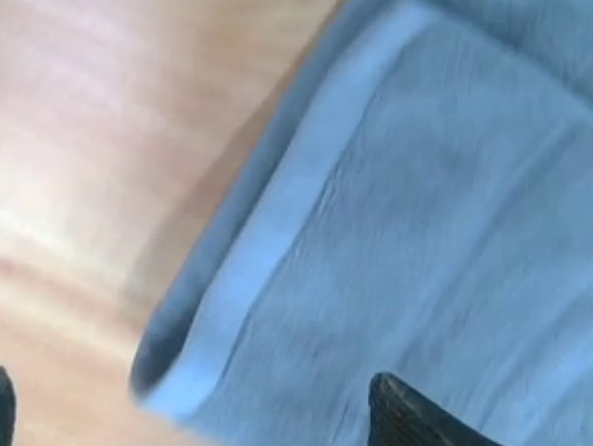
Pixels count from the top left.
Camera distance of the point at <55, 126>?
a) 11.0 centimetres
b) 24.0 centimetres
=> b
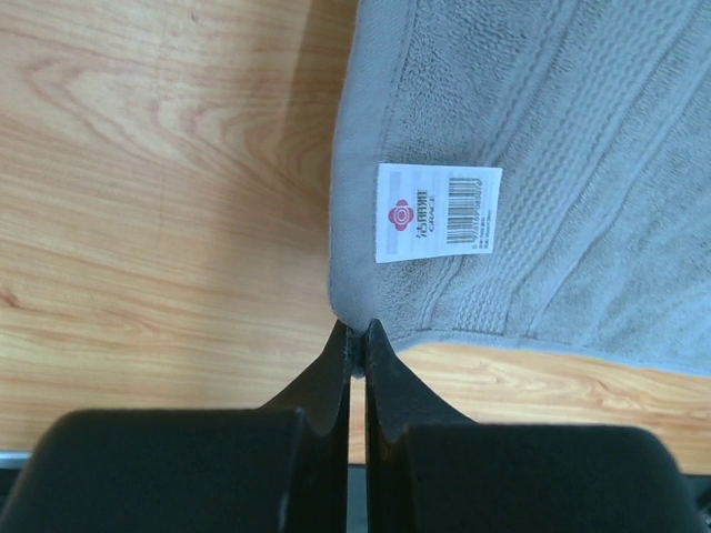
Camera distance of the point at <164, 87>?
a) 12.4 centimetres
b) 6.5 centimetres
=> a
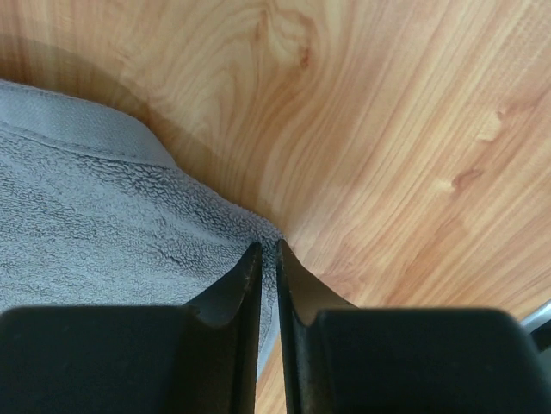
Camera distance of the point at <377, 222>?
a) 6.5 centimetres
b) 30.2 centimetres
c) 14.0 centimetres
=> c
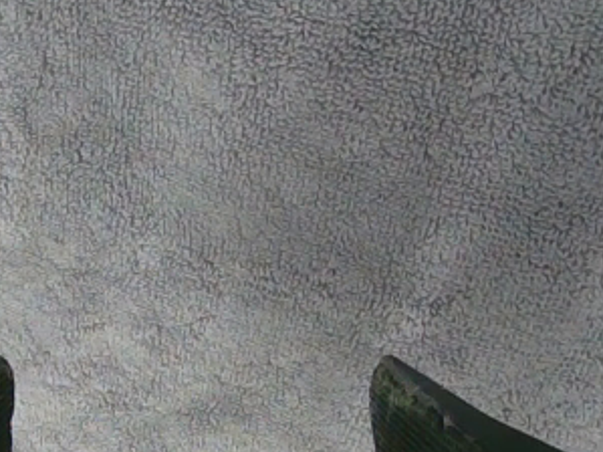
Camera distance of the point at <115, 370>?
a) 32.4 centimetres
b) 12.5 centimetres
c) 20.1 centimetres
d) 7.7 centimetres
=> c
